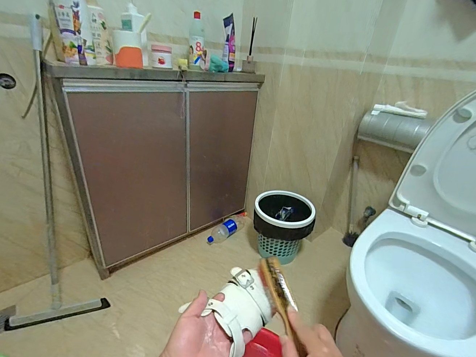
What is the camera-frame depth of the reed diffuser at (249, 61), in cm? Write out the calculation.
Edges: (254, 16), (248, 72)
True size across the view ≈ 24.7 cm
Apparent size = √((254 - 248)² + (72 - 16)²) = 56 px
Focal length ≈ 230 px
Distance = focal length × true size / apparent size = 230 × 24.7 / 56 = 101.4 cm
